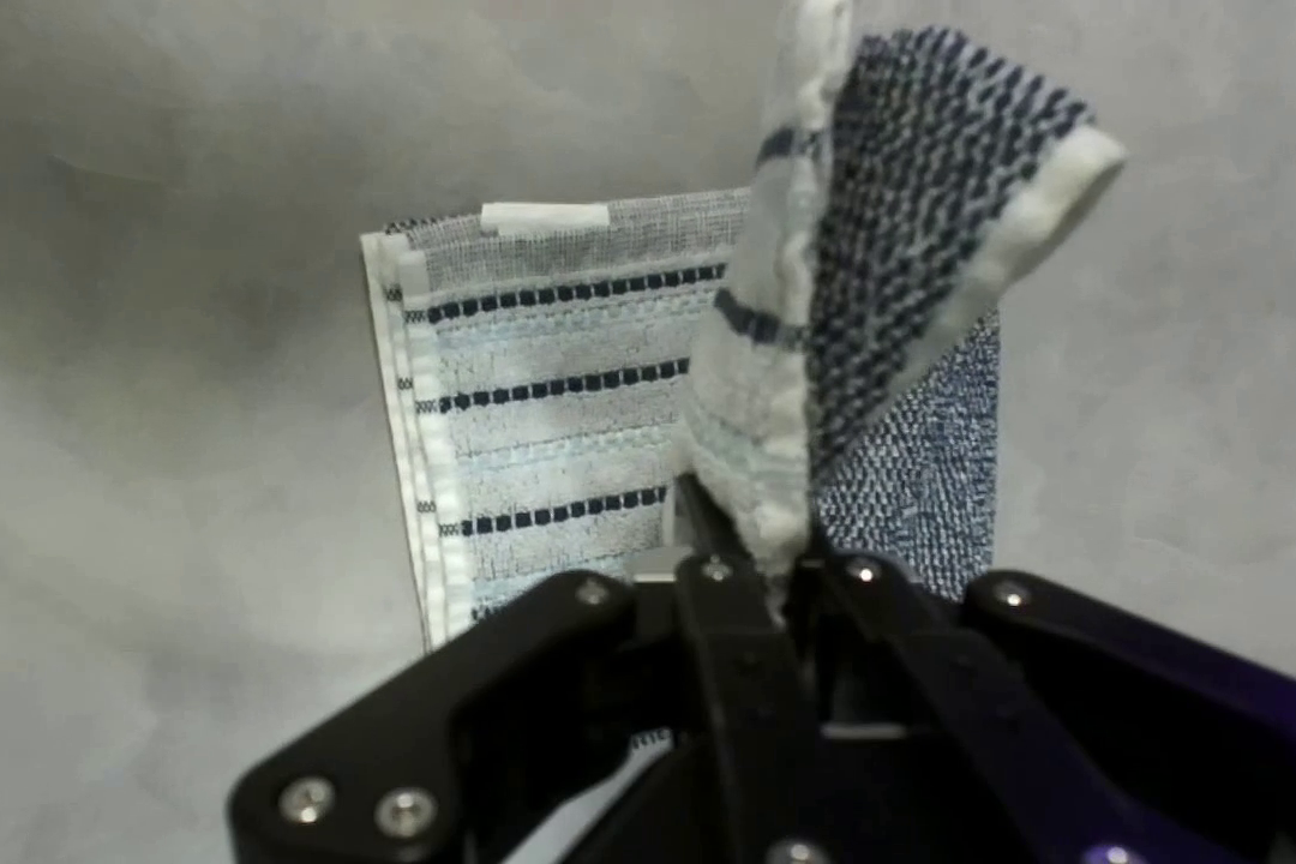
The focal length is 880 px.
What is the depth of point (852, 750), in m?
0.093
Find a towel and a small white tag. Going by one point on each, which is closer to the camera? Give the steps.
Towel: at (939, 163), depth ≈ 12.4 cm
Small white tag: at (507, 217), depth ≈ 27.3 cm
Depths: 12.4 < 27.3
Closer: towel
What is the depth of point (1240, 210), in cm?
35.8
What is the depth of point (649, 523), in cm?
28.3
